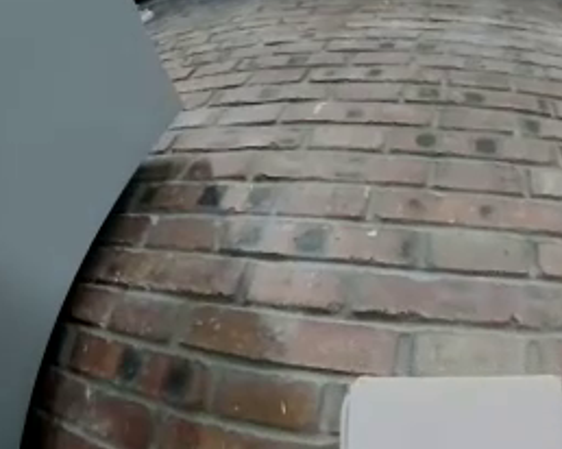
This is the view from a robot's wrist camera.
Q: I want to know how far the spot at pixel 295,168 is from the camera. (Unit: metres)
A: 0.462 m
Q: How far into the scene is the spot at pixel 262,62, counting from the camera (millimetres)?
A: 702 mm
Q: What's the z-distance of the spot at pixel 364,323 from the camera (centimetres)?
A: 30.0 cm
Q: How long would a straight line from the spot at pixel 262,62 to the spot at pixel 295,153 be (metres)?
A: 0.328 m
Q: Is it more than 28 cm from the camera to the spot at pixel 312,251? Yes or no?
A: yes
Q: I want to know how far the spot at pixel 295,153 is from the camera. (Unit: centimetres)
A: 48.2 cm
